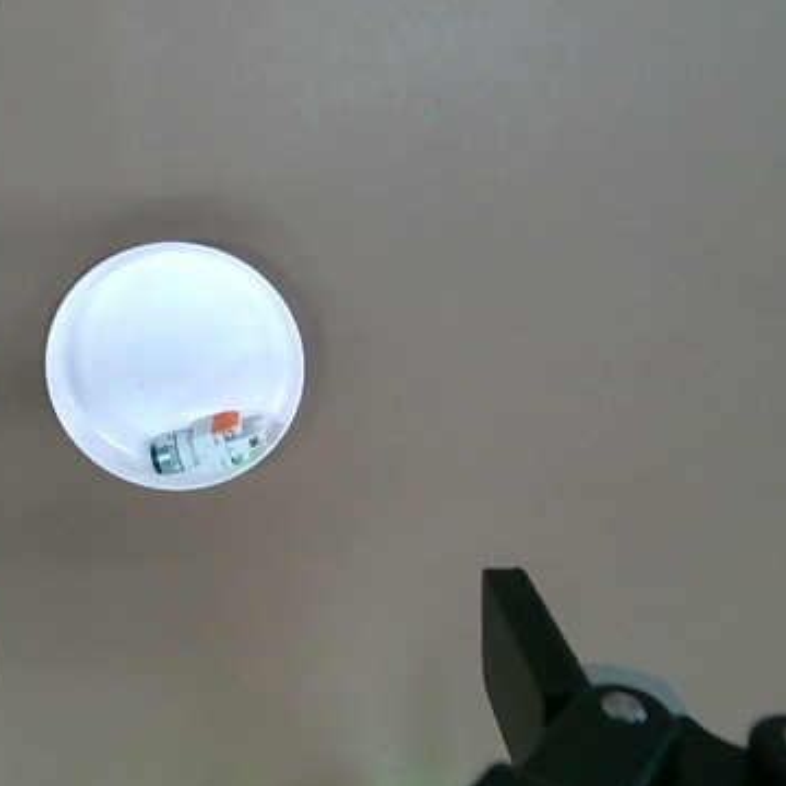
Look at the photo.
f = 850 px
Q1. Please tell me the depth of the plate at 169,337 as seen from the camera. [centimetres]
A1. Approximately 61.3 centimetres

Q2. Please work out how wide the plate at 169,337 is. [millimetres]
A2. Approximately 184 millimetres

